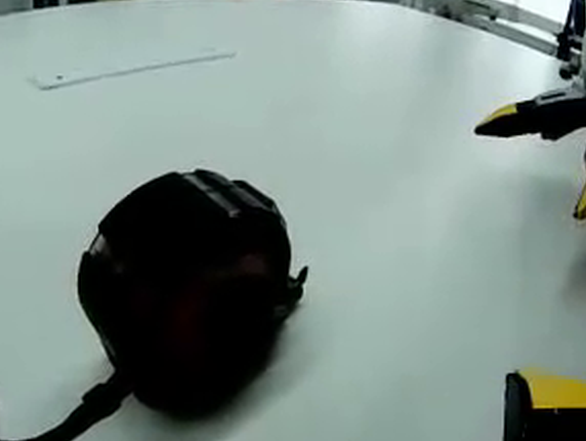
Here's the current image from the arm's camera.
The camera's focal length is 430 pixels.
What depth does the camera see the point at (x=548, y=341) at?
21.9 centimeters
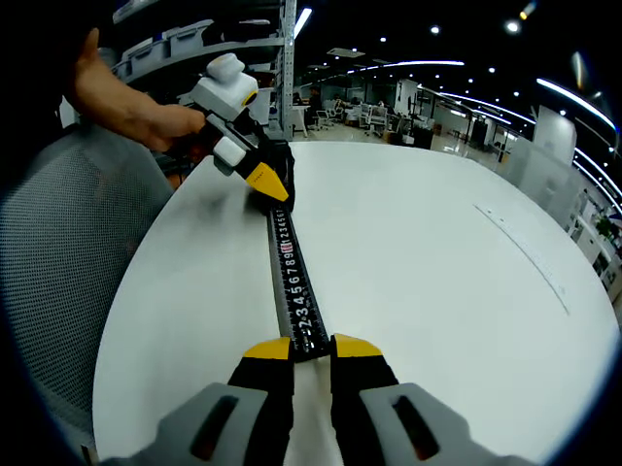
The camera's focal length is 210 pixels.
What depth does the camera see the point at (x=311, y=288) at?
14.9 centimeters
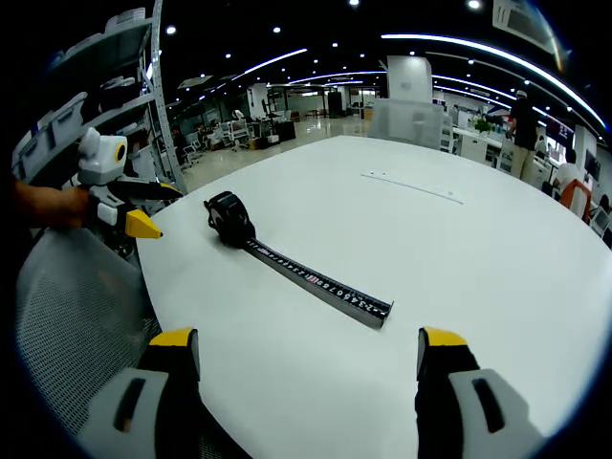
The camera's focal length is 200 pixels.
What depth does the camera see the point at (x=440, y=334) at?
8.8 centimeters
